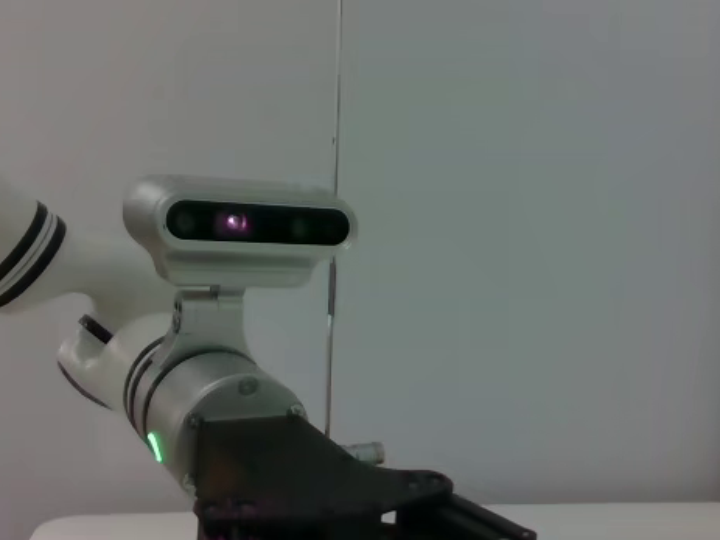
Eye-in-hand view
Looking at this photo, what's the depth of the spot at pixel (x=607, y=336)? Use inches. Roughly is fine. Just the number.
31
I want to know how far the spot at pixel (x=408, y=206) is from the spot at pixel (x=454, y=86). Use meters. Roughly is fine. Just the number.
0.10
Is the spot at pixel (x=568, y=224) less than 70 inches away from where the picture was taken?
yep
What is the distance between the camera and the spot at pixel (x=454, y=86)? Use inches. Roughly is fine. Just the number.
29
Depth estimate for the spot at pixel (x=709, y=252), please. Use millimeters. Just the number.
792
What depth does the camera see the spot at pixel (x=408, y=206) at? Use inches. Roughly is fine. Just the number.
30
